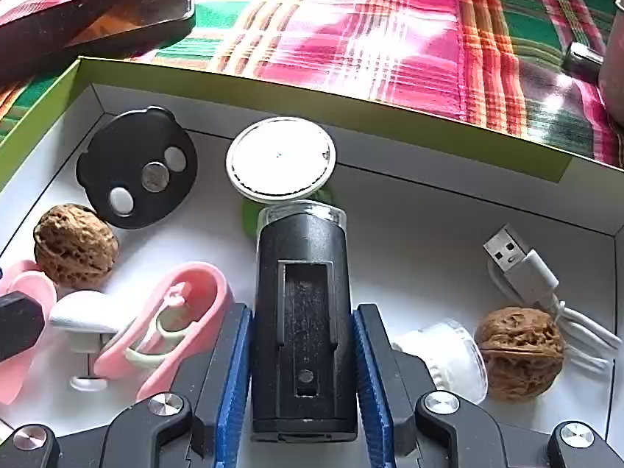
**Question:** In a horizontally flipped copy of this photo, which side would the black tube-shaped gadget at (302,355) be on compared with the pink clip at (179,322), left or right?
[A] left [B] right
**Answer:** [A] left

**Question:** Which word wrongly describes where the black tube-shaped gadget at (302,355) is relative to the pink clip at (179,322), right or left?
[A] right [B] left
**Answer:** [B] left

